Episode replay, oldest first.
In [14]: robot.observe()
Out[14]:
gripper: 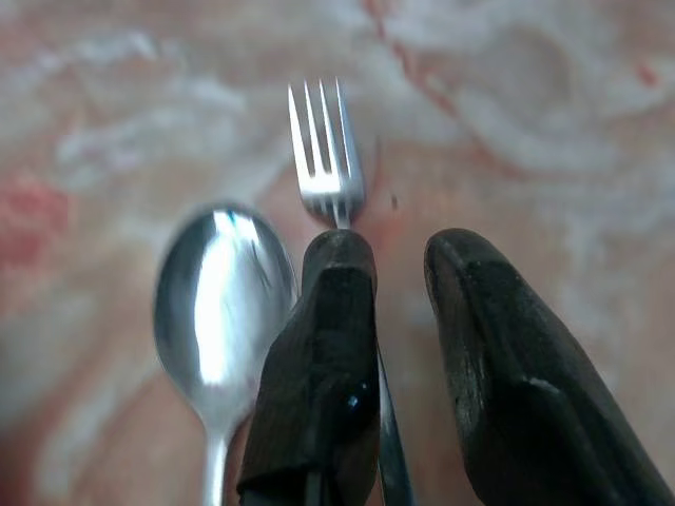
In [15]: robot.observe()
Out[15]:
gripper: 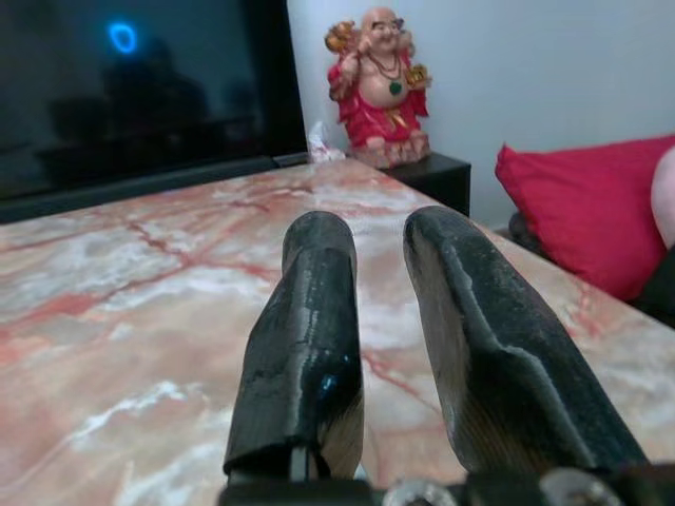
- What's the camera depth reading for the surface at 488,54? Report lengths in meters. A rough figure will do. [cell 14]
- 0.20 m
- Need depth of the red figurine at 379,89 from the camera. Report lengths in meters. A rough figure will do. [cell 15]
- 1.24 m
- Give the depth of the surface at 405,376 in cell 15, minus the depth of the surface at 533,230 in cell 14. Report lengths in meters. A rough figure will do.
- 0.11 m
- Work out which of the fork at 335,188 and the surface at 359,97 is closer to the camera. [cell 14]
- the fork at 335,188
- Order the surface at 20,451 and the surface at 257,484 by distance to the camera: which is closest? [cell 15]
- the surface at 257,484
